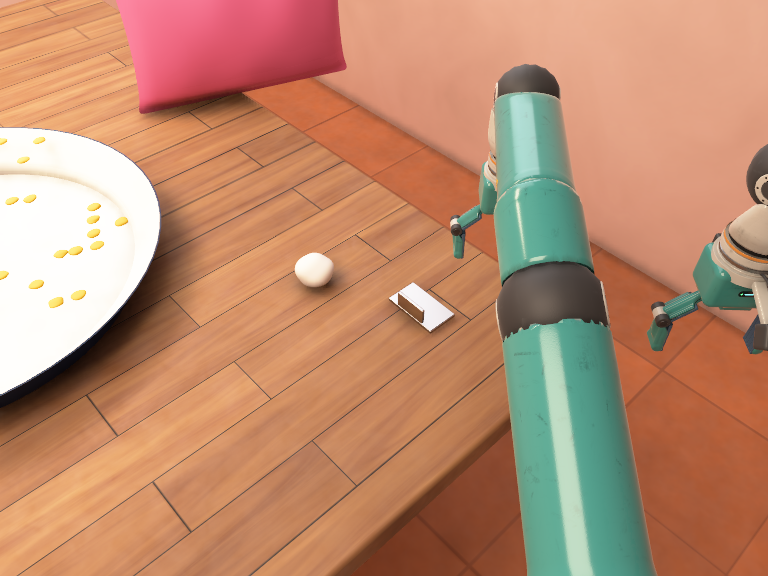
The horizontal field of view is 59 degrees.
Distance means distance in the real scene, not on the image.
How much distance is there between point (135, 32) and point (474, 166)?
1445mm

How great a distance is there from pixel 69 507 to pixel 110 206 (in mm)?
582

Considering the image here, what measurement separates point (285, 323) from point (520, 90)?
0.516m

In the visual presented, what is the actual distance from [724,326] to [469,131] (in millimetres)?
1058

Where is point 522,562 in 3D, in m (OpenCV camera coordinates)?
(0.308, 0.610, 1.521)

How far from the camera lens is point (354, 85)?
2.811 metres

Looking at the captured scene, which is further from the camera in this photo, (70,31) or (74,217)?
(70,31)

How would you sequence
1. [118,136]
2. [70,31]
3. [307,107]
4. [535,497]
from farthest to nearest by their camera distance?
[307,107] > [70,31] > [118,136] > [535,497]

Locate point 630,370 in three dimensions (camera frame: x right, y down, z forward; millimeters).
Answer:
(684, 229, 1898)

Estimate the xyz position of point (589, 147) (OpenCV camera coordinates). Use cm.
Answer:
(62.6, -42.8, 208.5)

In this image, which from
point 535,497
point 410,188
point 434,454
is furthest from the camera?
point 410,188

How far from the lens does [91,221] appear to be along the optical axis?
3.571ft

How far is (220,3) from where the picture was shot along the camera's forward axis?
1.305 metres

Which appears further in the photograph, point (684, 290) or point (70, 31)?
point (684, 290)

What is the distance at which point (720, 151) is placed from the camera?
178.1 cm

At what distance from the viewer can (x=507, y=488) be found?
1646 millimetres

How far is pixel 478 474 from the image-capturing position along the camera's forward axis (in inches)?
65.78

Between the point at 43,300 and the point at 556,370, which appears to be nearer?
the point at 556,370

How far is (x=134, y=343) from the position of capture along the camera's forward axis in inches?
40.17

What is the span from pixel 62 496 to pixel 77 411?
12.7 centimetres

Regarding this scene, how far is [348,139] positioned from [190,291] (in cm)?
169.2

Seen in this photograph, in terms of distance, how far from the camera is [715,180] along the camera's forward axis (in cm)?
183.2

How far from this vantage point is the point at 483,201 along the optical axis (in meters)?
0.824
